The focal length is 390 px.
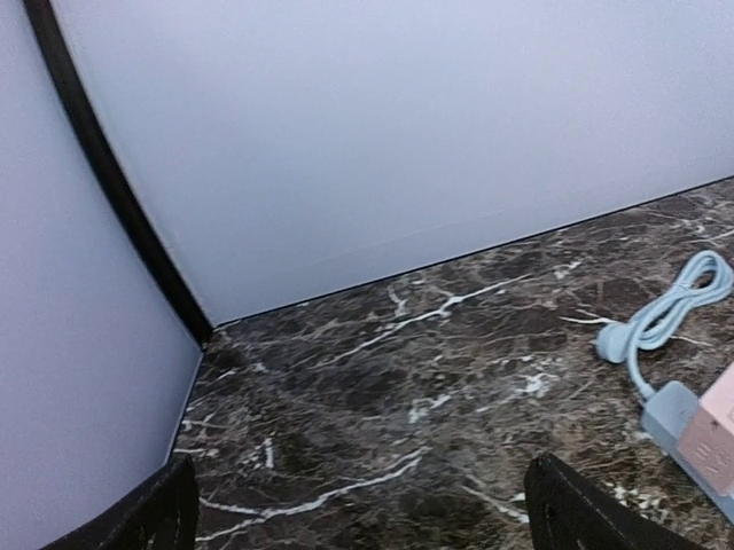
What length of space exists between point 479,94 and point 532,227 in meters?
0.21

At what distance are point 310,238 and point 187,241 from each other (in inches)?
7.37

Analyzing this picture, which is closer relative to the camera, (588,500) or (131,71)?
(588,500)

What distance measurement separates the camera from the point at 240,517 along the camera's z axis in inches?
11.96

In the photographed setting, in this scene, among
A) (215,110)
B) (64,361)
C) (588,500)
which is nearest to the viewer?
(588,500)

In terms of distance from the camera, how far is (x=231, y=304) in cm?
60.8

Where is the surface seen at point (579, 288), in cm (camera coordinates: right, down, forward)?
(25.9, 1.4, 41.0)

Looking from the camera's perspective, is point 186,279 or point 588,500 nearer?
point 588,500

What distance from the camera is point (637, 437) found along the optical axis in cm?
24.5

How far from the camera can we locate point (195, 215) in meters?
0.53

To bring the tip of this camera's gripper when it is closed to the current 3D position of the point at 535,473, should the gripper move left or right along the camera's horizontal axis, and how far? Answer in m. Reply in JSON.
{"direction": "right", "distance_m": 0.045}

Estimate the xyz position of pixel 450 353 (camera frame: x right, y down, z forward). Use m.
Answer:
(0.097, 0.081, 0.400)

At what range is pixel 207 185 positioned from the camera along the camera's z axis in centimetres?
50.7

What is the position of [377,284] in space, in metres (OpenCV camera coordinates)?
(0.028, 0.012, 0.546)

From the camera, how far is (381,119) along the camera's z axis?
18.45 inches

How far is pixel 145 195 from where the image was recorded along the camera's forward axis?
51.0cm

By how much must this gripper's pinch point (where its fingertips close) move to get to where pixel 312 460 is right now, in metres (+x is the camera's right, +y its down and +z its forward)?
(-0.045, 0.118, 0.249)

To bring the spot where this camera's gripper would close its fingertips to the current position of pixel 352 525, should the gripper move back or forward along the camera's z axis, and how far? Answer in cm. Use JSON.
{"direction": "forward", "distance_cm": 18.1}

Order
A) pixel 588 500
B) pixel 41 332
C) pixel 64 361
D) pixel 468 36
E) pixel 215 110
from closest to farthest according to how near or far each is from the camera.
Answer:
pixel 588 500
pixel 41 332
pixel 64 361
pixel 468 36
pixel 215 110

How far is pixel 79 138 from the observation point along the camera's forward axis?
425 millimetres

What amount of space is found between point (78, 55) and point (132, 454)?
533 millimetres

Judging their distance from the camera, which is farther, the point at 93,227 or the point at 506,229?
the point at 506,229

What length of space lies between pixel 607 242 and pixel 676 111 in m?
0.27

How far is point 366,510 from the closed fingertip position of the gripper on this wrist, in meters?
0.23

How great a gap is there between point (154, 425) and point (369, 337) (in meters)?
0.31

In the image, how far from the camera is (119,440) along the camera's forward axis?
376 millimetres

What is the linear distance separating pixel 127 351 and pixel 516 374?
46.0 centimetres
